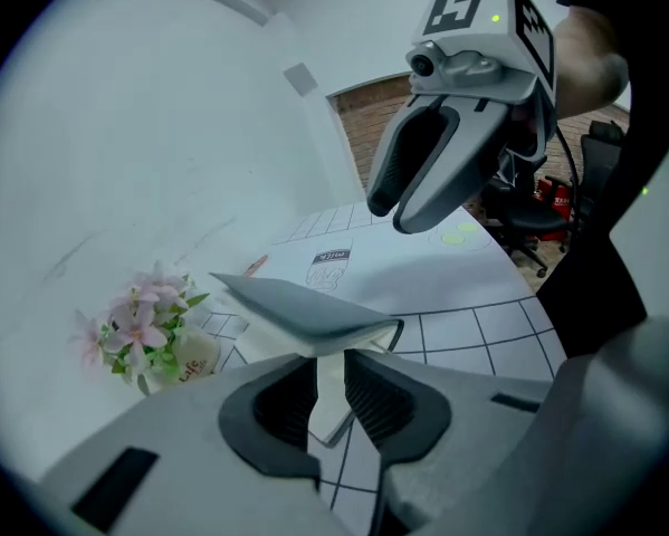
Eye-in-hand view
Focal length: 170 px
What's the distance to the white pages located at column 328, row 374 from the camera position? 168 millimeters
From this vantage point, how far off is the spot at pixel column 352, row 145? 1234 millimeters
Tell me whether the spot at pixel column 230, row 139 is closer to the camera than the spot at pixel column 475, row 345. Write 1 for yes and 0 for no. 0
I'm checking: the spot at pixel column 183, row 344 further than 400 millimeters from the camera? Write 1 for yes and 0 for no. 0
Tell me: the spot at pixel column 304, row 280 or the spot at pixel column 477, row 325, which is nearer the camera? the spot at pixel column 477, row 325
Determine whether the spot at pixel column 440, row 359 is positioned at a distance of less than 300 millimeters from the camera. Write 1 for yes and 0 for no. 1
